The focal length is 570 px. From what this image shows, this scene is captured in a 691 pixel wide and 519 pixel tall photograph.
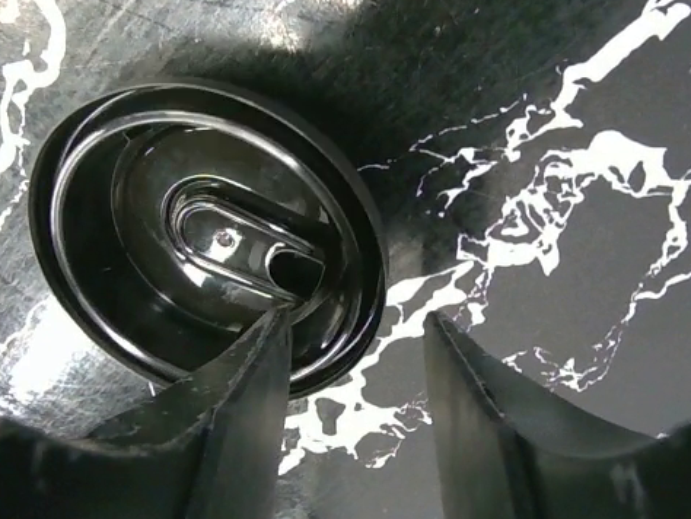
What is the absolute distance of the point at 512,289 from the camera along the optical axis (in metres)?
0.162

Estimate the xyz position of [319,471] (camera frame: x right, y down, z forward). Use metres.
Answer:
(-0.009, 0.077, 0.208)

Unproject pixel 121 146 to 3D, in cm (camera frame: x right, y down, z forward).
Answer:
(-5.3, -2.7, 13.6)

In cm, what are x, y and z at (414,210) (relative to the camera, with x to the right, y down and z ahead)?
(1.8, -1.3, 15.2)

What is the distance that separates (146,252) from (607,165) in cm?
12.4

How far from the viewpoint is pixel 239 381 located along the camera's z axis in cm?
9.6

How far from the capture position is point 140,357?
0.157 meters

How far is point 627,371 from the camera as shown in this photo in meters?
0.173

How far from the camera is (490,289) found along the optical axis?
0.162 m

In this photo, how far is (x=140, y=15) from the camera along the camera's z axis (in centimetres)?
13.3

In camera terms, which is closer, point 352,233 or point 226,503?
point 226,503

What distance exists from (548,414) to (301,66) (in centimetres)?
9.6

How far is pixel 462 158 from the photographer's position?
0.470 ft

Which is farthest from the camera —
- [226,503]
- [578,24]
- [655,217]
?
[655,217]

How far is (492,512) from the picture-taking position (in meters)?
0.072

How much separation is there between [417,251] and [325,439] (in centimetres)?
8.1

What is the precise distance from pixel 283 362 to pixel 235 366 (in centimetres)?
3.2

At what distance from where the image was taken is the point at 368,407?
19.0 cm

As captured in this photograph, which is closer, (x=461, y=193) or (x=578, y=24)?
(x=578, y=24)

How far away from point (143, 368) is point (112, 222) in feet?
0.133

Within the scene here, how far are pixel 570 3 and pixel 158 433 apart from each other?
0.119 metres

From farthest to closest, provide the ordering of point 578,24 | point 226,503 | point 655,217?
point 655,217 > point 578,24 > point 226,503
